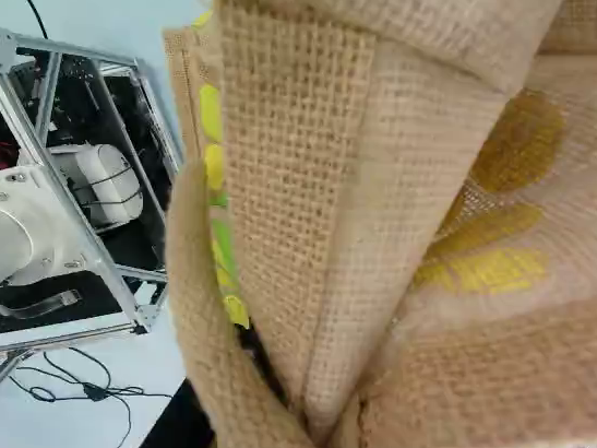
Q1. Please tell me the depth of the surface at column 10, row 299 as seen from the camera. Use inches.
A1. 20

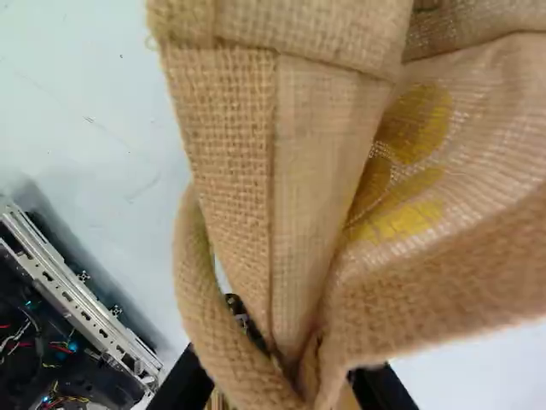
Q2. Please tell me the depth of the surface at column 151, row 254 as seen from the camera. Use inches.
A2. 17

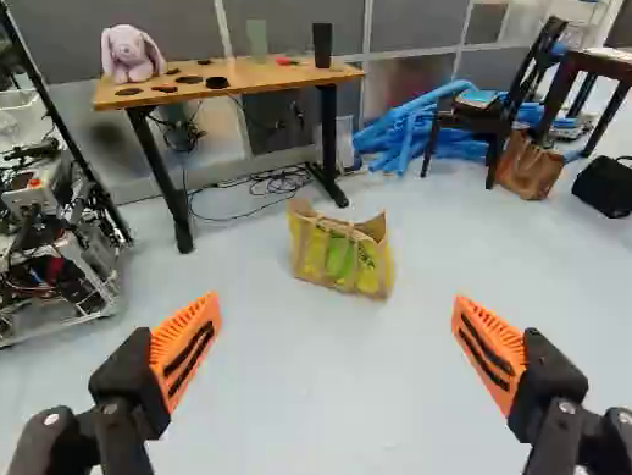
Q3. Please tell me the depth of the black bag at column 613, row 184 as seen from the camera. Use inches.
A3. 59

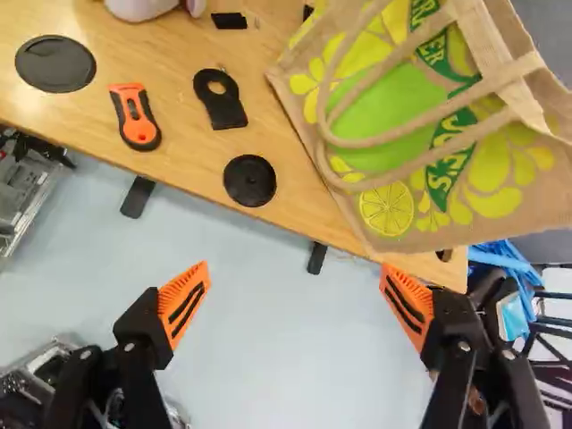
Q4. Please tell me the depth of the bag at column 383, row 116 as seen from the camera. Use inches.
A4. 14

